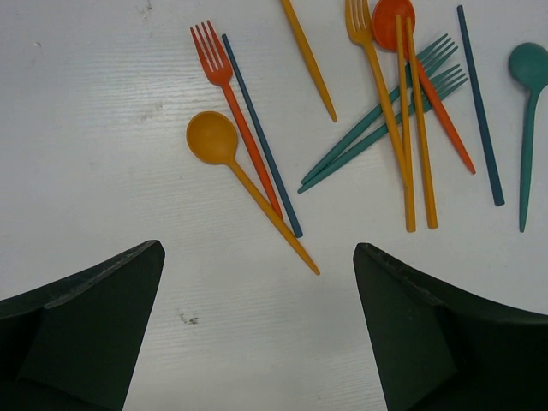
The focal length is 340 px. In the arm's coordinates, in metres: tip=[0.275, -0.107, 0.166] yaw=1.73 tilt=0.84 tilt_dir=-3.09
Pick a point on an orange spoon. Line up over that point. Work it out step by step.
Orange spoon: pixel (379, 19)
Where the gripper would land: (245, 221)
Error right in the picture ≈ 0.113 m
Error up in the picture ≈ 0.172 m
Picture right, in the arm's axes = (cos(yaw), sin(yaw)) = (cos(1.73), sin(1.73)) = (-0.159, 0.987)
Picture up, in the arm's axes = (-sin(yaw), cos(yaw)) = (-0.987, -0.159)
Move = error right × picture right + error up × picture up = 0.113 × (-0.159, 0.987) + 0.172 × (-0.987, -0.159) = (-0.188, 0.084) m
Goal = tip + move = (0.275, -0.107) + (-0.188, 0.084) = (0.087, -0.023) m
Length of the move = √((-0.188)² + 0.084²) = 0.206 m
Lined up to begin with (within 0.02 m)? 0.206 ≥ 0.02, so no
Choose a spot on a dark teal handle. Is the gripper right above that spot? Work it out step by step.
Dark teal handle: pixel (533, 98)
Where the gripper would land: (245, 221)
Error right in the picture ≈ 0.262 m
Error up in the picture ≈ 0.112 m
Picture right, in the arm's axes = (cos(yaw), sin(yaw)) = (cos(1.73), sin(1.73)) = (-0.159, 0.987)
Picture up, in the arm's axes = (-sin(yaw), cos(yaw)) = (-0.987, -0.159)
Move = error right × picture right + error up × picture up = 0.262 × (-0.159, 0.987) + 0.112 × (-0.987, -0.159) = (-0.152, 0.241) m
Goal = tip + move = (0.275, -0.107) + (-0.152, 0.241) = (0.123, 0.134) m
Length of the move = √((-0.152)² + 0.241²) = 0.285 m
Lined up (within 0.02 m)? 0.285 ≥ 0.02, so no
